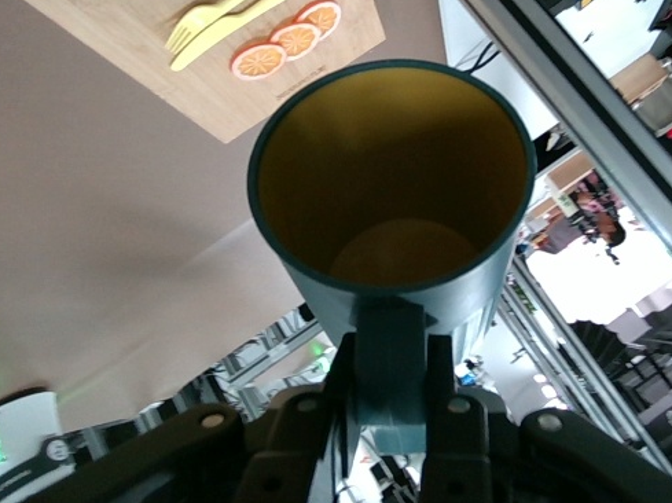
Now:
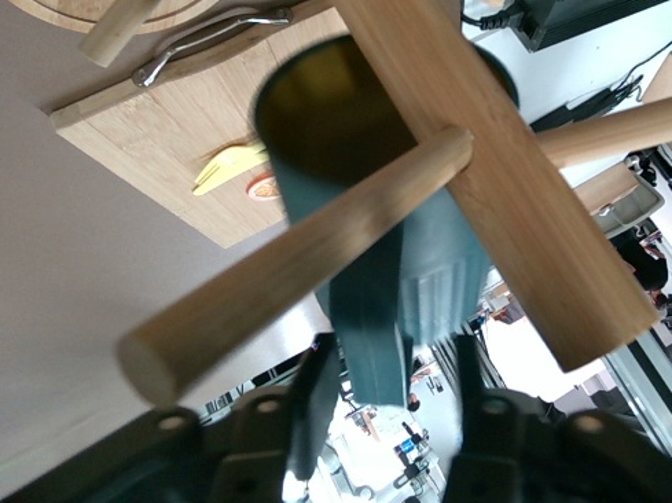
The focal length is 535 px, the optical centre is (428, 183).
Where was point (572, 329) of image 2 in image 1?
moved
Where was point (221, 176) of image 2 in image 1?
[197, 46]
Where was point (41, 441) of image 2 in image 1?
[103, 368]
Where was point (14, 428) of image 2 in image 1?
[71, 351]
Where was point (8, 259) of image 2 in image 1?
[0, 150]
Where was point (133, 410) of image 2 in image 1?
[184, 338]
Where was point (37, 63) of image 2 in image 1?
out of view
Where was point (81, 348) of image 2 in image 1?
[110, 263]
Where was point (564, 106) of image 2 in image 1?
out of view
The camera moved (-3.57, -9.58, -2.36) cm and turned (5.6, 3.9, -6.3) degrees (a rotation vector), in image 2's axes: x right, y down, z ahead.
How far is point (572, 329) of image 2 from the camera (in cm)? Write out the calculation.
In image 1: it moved, so can't triangulate
Estimated depth ≈ 10.7 cm
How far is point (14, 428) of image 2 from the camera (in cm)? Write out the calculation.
In image 1: (71, 351)
Lens distortion: small
With the camera's turn undone = (71, 351) rotated by (-5.6, -3.9, 6.3) degrees = (-19, 374)
Parallax in y = 374 - 428 = -54 px
Pixels from centre = 374 - 183 = 191 px
Depth = (focal length · move down - pixels from centre · move ahead) / parallax = (535 · (-9.58) - 191 · (-2.36)) / (-54) = (-5125.3 - (-450.76)) / (-54) = -4674.54 / (-54) = 86.6 cm
